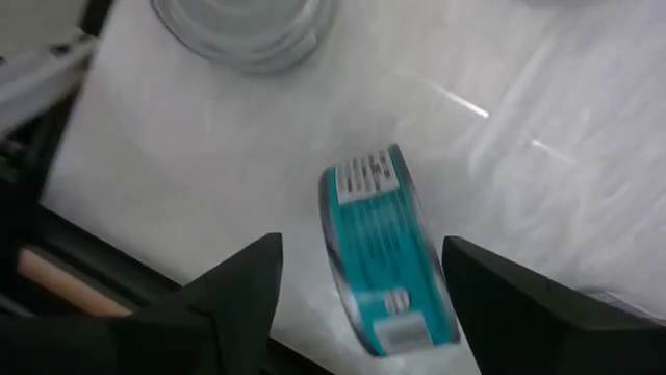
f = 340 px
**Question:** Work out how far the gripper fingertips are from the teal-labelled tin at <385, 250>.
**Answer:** 0.3 in

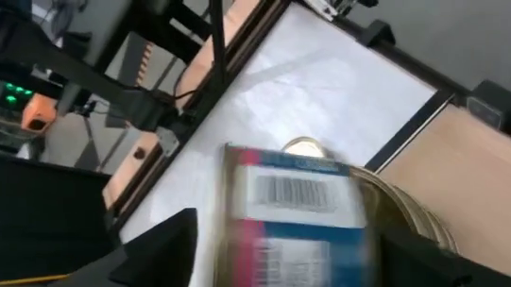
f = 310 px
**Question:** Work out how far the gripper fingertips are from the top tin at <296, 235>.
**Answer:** 1.1 in

